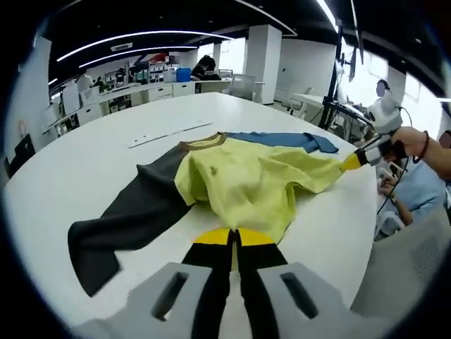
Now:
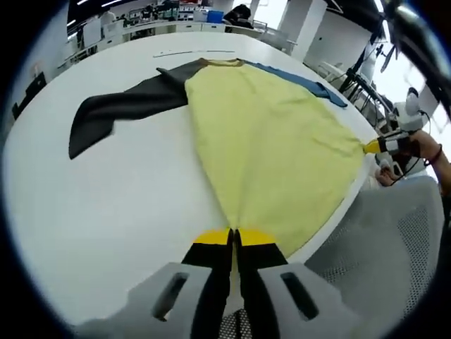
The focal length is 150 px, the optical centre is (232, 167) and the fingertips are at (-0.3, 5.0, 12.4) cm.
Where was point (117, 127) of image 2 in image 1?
[121, 262]
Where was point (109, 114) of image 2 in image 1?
[104, 245]
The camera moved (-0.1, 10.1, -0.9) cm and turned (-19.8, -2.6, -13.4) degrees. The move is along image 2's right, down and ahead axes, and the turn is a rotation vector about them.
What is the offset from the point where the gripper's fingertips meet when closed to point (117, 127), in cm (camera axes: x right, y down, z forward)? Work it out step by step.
Same point in image 1: (121, 262)
Lens distortion: too large to triangulate
Depth by eye ≈ 15.6 cm
Right of the camera ≈ -16.0 cm
Down from the camera ≈ -5.5 cm
From the fingertips = (right, down, depth) − fingertips = (-16.0, -5.5, 15.6) − (-0.3, 5.0, 12.4) = (-15.7, -10.5, 3.2) cm
Between the fingers? no
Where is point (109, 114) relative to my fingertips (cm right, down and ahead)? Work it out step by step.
Same point in image 1: (104, 245)
Lens distortion: too large to triangulate
Depth by eye ≈ 15.8 cm
Right of the camera ≈ -18.7 cm
Down from the camera ≈ -8.0 cm
From the fingertips = (right, down, depth) − fingertips = (-18.7, -8.0, 15.8) − (-0.3, 5.0, 12.4) = (-18.4, -13.0, 3.4) cm
Between the fingers? no
